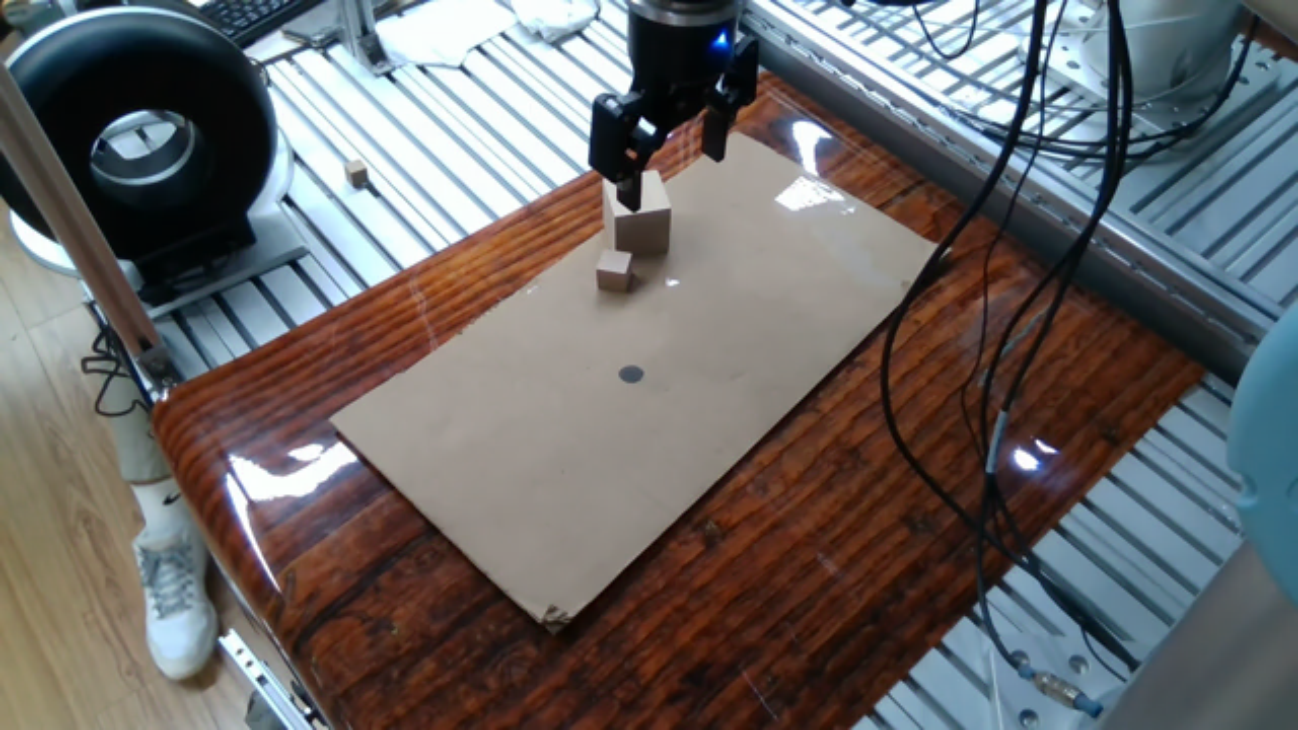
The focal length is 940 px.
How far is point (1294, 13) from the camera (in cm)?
35.0
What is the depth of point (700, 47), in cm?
61.6
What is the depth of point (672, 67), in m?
0.625
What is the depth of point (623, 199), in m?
0.710
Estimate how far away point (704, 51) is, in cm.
61.8
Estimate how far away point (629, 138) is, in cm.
69.2
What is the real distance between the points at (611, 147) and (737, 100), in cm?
13.1
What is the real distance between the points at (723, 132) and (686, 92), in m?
0.074
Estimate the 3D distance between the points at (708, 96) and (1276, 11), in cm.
38.1
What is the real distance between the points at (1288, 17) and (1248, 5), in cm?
2.2
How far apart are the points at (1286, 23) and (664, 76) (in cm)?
36.5
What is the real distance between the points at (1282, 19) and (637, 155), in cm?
40.6
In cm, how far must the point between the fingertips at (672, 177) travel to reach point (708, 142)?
4.4
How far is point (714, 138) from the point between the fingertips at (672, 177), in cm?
4.6
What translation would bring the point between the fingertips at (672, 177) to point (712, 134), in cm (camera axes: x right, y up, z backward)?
3.2, 3.4, -0.2
